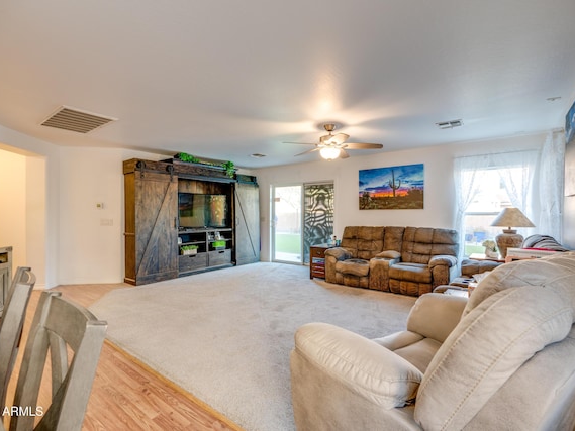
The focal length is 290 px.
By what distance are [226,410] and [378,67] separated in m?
2.72

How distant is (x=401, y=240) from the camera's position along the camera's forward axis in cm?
516

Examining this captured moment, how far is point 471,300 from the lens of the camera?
3.61 feet

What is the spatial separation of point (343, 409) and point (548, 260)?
1.03 meters

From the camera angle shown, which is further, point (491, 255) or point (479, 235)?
point (479, 235)

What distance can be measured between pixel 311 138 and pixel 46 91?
3.15 meters

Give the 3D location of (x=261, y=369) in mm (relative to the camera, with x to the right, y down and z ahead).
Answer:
(-204, 1216, 2316)

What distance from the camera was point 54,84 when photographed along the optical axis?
2.69 m

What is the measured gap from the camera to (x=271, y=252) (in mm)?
7476

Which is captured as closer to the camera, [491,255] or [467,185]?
[491,255]

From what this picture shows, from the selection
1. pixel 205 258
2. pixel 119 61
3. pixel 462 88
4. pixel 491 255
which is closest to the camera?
pixel 119 61

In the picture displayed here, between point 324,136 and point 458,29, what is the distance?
2.11 metres

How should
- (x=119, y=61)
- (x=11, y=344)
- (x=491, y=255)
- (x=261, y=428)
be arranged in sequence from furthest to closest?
(x=491, y=255), (x=119, y=61), (x=261, y=428), (x=11, y=344)

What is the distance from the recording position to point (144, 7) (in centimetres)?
170

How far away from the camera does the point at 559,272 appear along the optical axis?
1.02 metres

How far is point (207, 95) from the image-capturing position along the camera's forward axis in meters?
2.93

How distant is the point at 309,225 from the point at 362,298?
115 inches

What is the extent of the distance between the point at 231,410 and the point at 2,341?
4.14ft

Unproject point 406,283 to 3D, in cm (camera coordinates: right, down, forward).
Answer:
(179, 101, 436)

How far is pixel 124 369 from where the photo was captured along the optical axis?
2379 millimetres

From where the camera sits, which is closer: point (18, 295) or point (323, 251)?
point (18, 295)

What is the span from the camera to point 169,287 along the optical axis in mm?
4950

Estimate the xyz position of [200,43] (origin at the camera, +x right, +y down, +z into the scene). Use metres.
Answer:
(-0.60, -1.19, 2.05)
